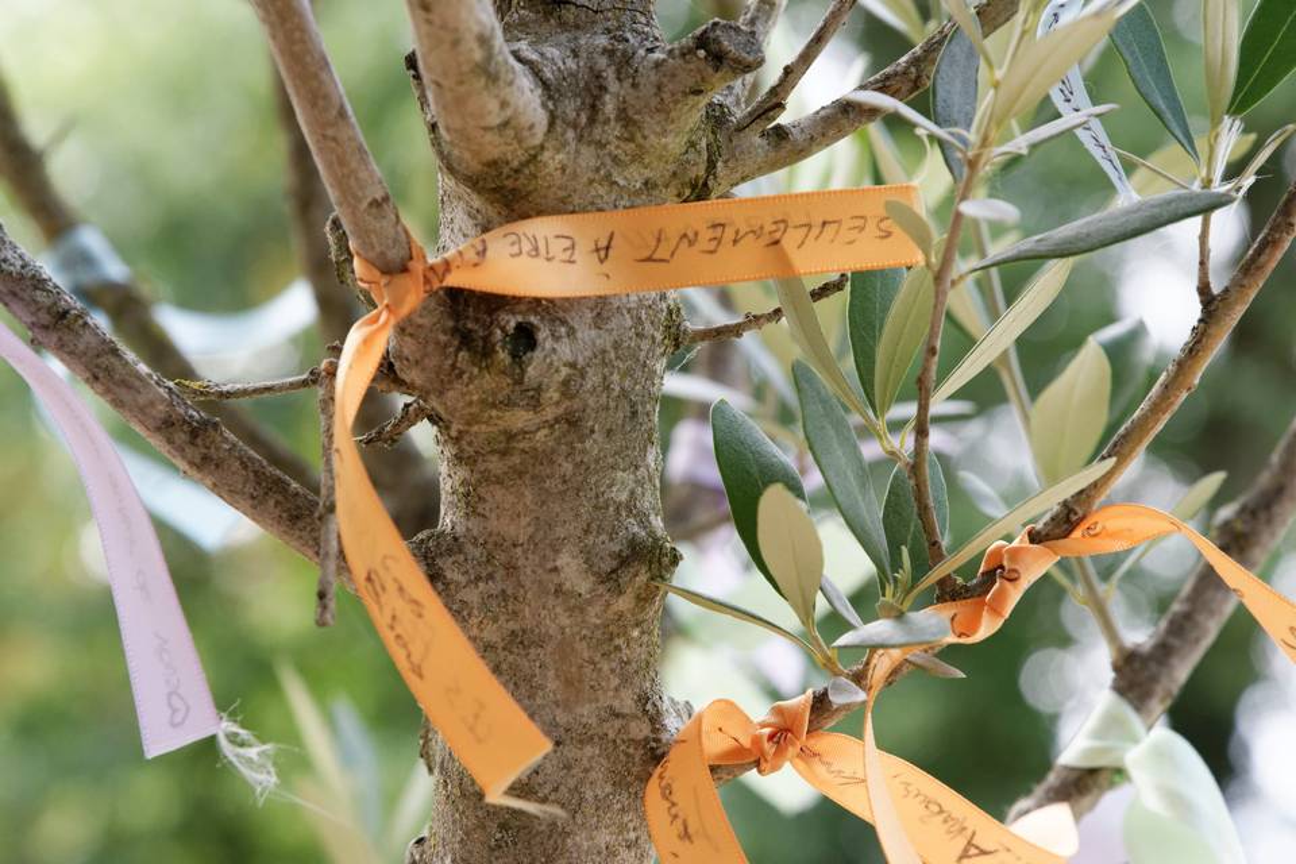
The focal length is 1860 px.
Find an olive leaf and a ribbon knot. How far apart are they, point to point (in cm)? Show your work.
Olive leaf: at (1110, 227), depth ≈ 50.0 cm
Ribbon knot: at (394, 282), depth ≈ 51.3 cm
Difference in the image plane ≈ 19.4 cm
Depth difference = 51.3 - 50.0 = 1.3 cm
Distance = sqrt(difference in the image plane^2 + depth difference^2) = sqrt(19.4^2 + 1.3^2) = 19.4 cm
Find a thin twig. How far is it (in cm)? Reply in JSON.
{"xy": [326, 502], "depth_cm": 51.4}
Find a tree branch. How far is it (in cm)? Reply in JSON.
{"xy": [755, 317], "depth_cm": 57.3}
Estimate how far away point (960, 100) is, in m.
0.550
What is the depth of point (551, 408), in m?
0.545
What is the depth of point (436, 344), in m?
0.531
